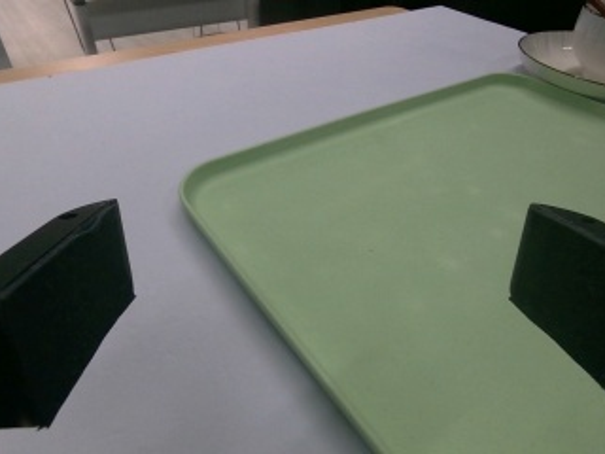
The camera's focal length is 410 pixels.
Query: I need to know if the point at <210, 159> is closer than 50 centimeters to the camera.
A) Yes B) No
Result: A
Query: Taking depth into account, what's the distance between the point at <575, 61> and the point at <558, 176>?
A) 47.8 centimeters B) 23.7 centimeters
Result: B
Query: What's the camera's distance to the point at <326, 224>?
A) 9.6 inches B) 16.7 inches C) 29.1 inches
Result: A
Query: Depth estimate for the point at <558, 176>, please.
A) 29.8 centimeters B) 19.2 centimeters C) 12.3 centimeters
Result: A
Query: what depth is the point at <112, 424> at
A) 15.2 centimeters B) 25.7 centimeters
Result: A
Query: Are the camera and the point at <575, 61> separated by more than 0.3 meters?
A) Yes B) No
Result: A
